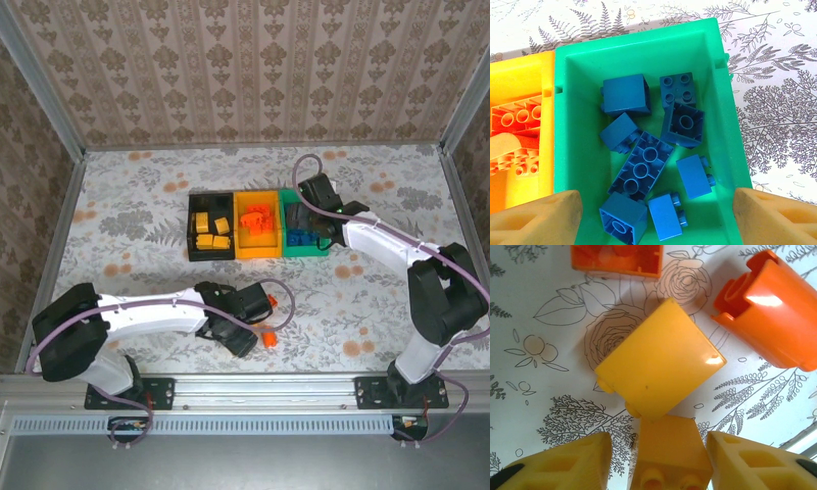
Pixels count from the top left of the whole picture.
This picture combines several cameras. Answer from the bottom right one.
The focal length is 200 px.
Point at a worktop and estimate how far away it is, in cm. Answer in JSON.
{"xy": [536, 372], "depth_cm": 10.5}
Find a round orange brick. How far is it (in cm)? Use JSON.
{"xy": [773, 311], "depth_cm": 6.8}
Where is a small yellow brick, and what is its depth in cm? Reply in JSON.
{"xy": [666, 449], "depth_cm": 8.5}
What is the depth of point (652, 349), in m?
0.07
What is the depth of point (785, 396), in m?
0.11
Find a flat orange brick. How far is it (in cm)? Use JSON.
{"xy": [617, 257], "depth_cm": 8.8}
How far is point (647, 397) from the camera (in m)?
0.08
